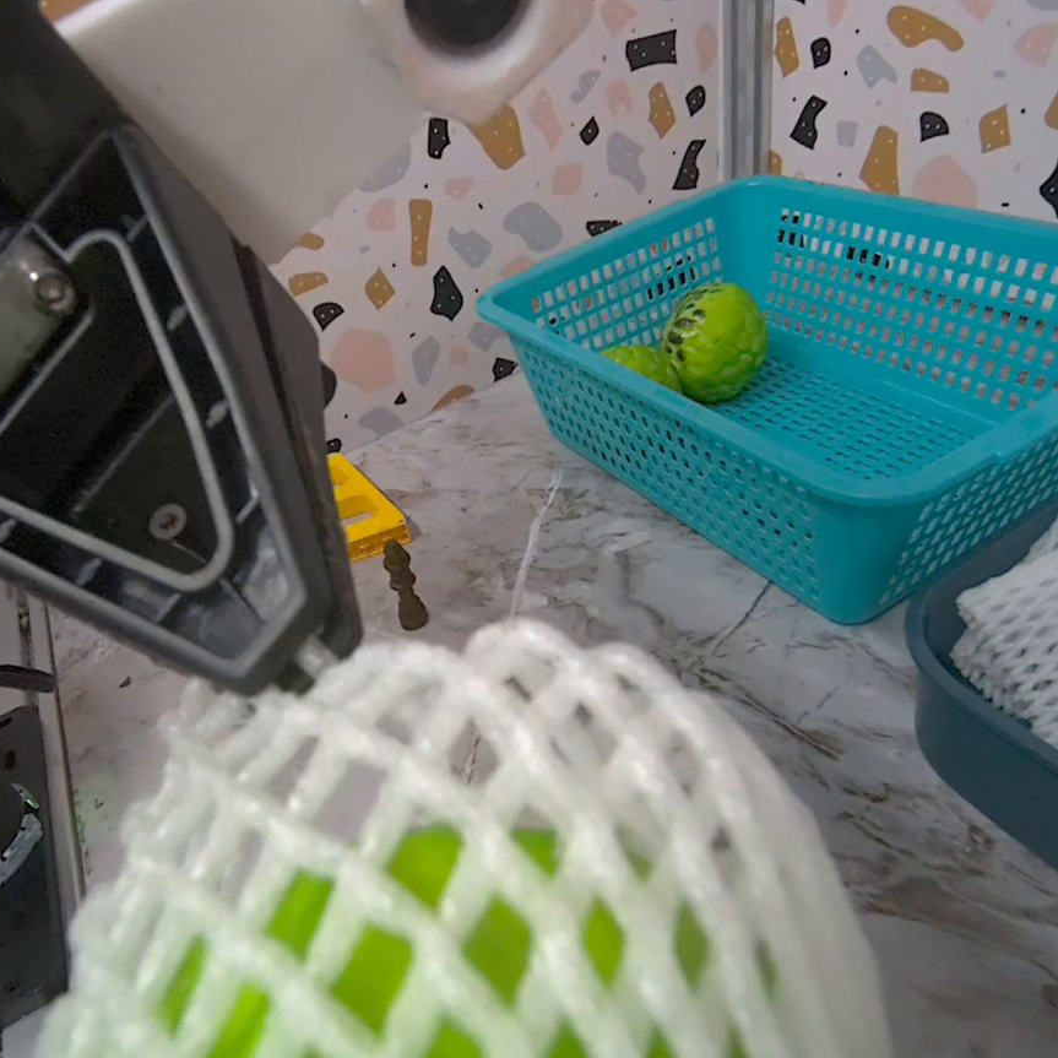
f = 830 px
- estimated width of the fruit located at 711,337: 0.065 m
- the teal basket z distance from camera: 0.515 m
